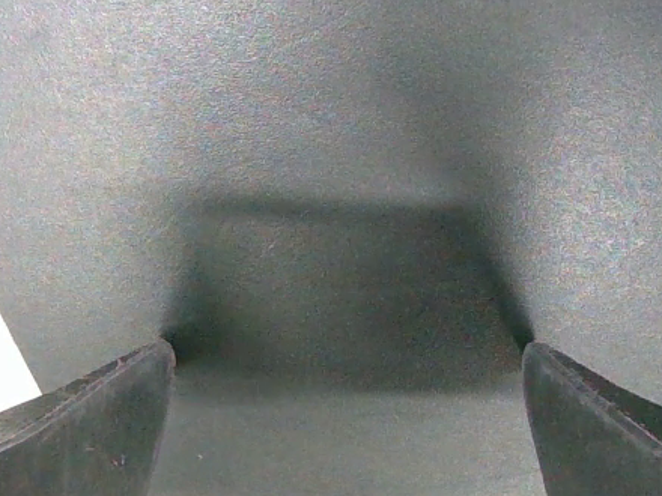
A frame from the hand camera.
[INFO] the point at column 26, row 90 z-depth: 12.9 centimetres
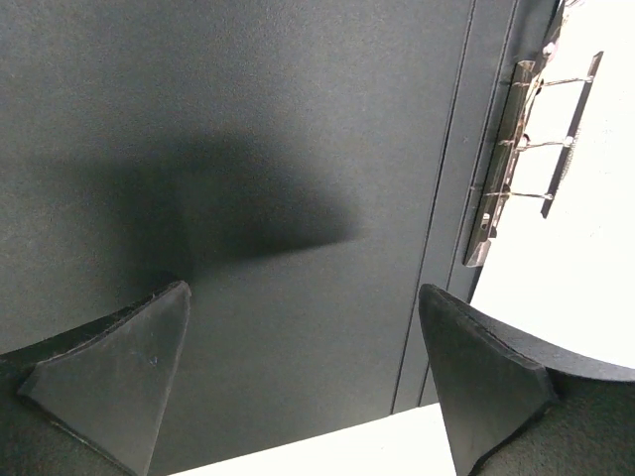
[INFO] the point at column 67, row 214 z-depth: 12.9 centimetres
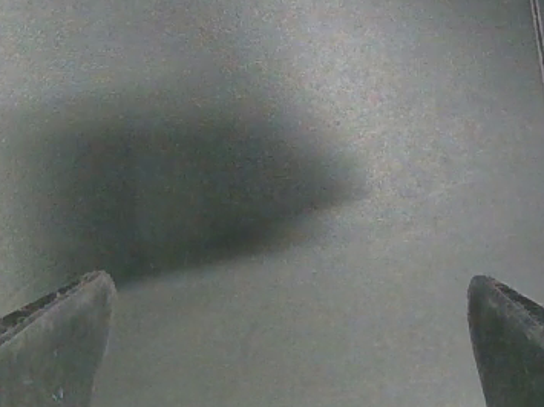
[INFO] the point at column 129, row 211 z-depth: 17.0 centimetres
